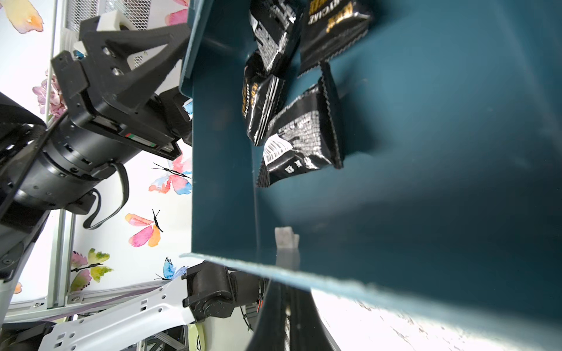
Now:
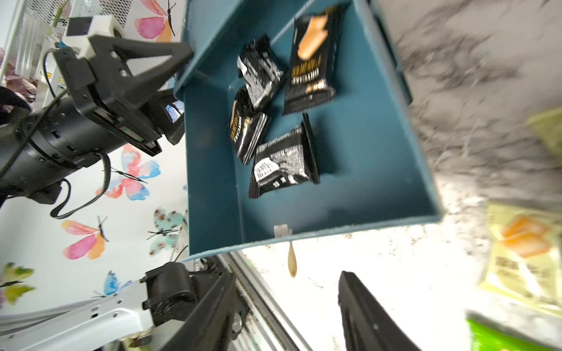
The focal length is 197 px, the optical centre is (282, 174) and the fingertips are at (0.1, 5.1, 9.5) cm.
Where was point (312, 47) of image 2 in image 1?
out of view
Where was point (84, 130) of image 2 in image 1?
[94, 141]
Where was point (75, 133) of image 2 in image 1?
[87, 145]
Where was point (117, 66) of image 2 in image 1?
[109, 65]
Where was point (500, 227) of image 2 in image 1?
out of view
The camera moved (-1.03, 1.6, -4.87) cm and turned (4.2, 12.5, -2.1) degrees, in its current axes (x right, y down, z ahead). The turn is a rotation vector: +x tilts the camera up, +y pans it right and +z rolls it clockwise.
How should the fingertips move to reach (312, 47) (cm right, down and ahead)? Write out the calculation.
Match in image 1: out of view, so can't triangulate
Depth: about 15.6 cm
Right of the camera: about 2.4 cm
Down from the camera: about -9.4 cm
Offset = (right, down, depth) - fingertips = (2.4, -9.4, 15.6) - (0.1, 5.1, 9.5) = (2.3, -14.5, 6.1) cm
If I closed now, would that point be between the fingertips? no
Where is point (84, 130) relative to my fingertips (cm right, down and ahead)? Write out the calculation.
Match in image 1: (94, 141)
Lens distortion: small
Without the rotation = (94, 141) rotated by (-4.2, -12.5, 2.1) degrees = (-6, 139)
Parallax in x = -6 - 84 = -90 px
Pixels from centre = -6 - 282 = -288 px
Depth = (focal length * move right - pixels from centre * move ahead) / parallax = (197 * (-1.03) - (-288) * (-4.87)) / (-90) = (-202.91 - 1402.56) / (-90) = -1605.47 / (-90) = 17.8 cm
Right of the camera: about -18.0 cm
Down from the camera: about -3.7 cm
Offset = (right, down, depth) - fingertips = (-18.0, -3.7, 17.8) - (0.1, 5.1, 9.5) = (-18.1, -8.8, 8.3) cm
If I closed now, would that point be between the fingertips? no
